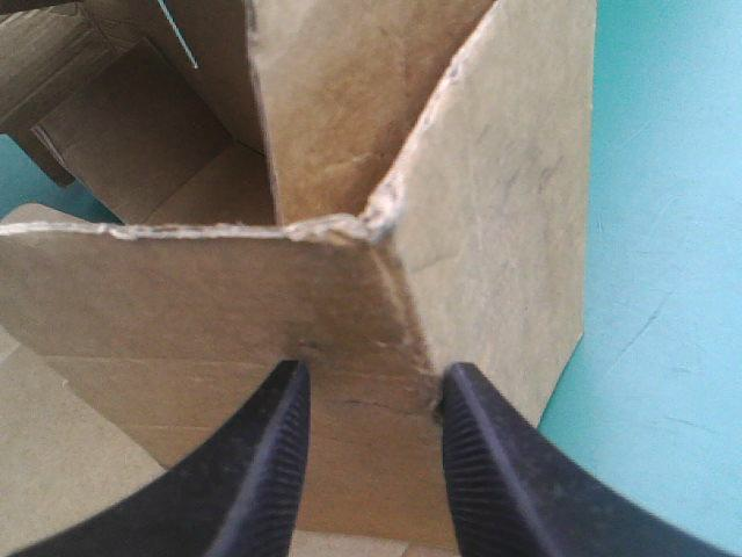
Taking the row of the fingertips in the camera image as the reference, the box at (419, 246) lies above it.
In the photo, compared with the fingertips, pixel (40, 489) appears lower.
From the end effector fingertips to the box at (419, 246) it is 4.2 centimeters.
